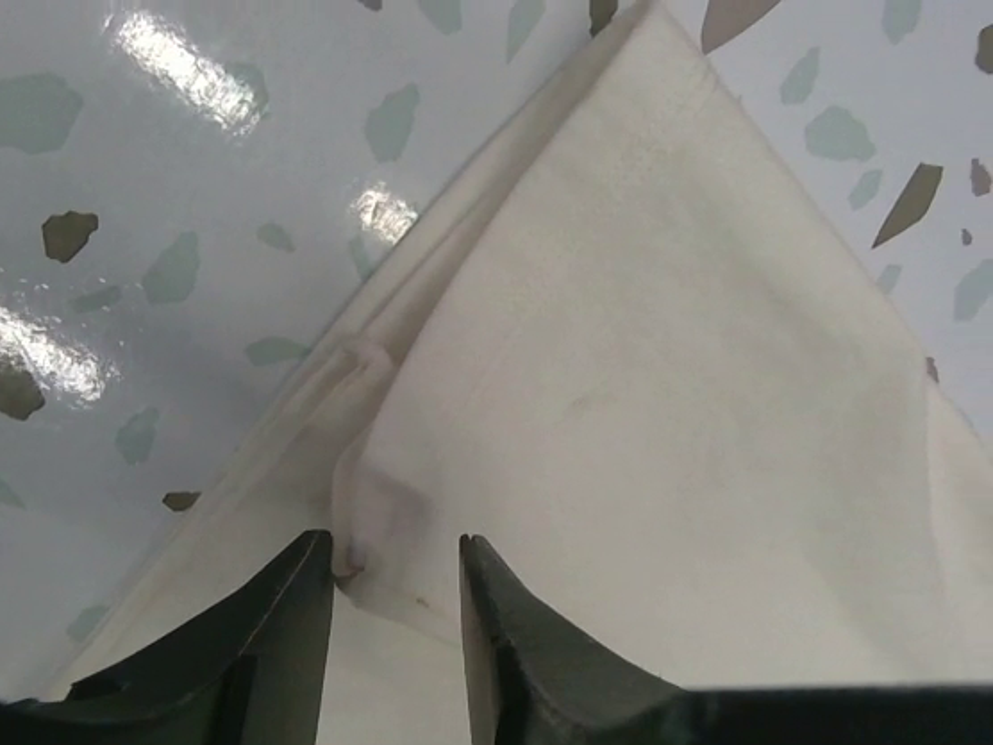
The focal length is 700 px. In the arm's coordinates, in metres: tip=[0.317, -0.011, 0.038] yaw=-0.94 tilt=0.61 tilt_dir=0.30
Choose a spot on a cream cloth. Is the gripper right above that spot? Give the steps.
Cream cloth: at (658, 388)
Going straight down, the gripper lands at: (379, 514)
Gap right in the picture ≈ 0.073 m
Gap up in the picture ≈ 0.027 m
Picture right, in the arm's axes = (cos(yaw), sin(yaw)) = (cos(-0.94), sin(-0.94)) = (0.590, -0.808)
Picture up, in the arm's axes = (-sin(yaw), cos(yaw)) = (0.808, 0.590)
Move = gap right · picture right + gap up · picture up = 0.073 · (0.590, -0.808) + 0.027 · (0.808, 0.590) = (0.065, -0.043) m
New position = tip + move = (0.317, -0.011) + (0.065, -0.043) = (0.382, -0.054) m
Distance to move = √(0.065² + (-0.043)²) = 0.078 m
Lined up (within 0.02 m)? 0.078 ≥ 0.02, so no
